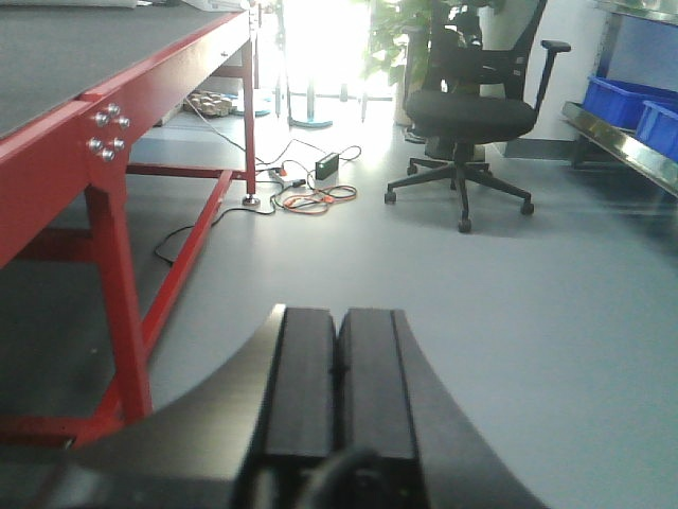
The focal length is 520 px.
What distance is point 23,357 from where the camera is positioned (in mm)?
1327

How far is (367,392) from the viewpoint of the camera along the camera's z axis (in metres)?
0.091

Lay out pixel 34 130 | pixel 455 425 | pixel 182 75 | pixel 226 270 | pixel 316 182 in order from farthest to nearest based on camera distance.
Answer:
pixel 316 182, pixel 226 270, pixel 182 75, pixel 34 130, pixel 455 425

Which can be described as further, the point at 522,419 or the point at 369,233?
the point at 369,233

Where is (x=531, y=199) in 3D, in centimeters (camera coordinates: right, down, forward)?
(96.7, -14.9, 246.1)

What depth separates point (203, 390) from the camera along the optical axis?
8.9 centimetres

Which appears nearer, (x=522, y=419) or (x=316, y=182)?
(x=522, y=419)

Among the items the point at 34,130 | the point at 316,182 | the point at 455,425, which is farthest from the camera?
the point at 316,182

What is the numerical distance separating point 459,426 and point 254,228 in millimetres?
2034

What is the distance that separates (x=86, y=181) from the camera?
687 mm

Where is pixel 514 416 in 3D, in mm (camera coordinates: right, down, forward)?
(453, 442, 1260)

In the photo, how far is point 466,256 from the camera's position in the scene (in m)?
1.962

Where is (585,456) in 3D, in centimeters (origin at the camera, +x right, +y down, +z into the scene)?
(57.8, 49.8, 116.8)

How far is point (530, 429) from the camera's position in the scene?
4.018 feet

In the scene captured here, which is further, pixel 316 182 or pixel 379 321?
pixel 316 182

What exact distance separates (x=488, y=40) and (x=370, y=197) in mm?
1154

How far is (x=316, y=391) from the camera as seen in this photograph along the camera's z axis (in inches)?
3.68

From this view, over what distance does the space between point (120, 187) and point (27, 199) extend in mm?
235

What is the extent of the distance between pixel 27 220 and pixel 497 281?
1.553 m

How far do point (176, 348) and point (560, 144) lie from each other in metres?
2.413

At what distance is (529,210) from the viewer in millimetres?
2305

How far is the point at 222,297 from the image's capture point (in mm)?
1631

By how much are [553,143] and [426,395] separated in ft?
10.309
